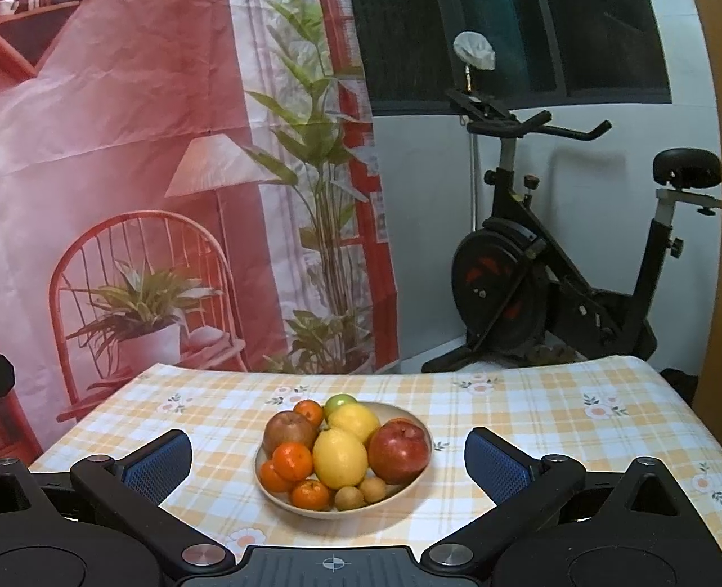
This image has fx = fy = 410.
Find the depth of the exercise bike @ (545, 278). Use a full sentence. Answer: The image puts the exercise bike @ (545, 278) at a depth of 4.3 ft.
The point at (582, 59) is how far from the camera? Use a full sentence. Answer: The depth of the point at (582, 59) is 4.2 ft.
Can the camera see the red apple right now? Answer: Yes
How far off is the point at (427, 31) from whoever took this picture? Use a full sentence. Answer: The image puts the point at (427, 31) at a depth of 5.6 ft.
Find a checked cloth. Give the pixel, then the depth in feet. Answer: (545, 424), 1.5 ft
